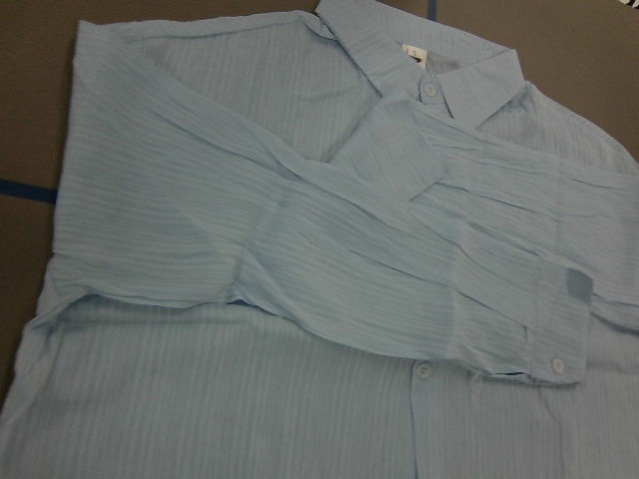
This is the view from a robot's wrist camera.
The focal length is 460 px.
nearer to lens (the point at (158, 367) / the point at (232, 138)) ... The point at (158, 367).
farther of the point at (57, 121) and the point at (516, 138) ... The point at (516, 138).
the point at (158, 367) ↔ the point at (84, 48) distance ... 234 millimetres.
the point at (84, 48) camera distance ... 335 millimetres.
the point at (502, 417) camera range ... 366 millimetres.
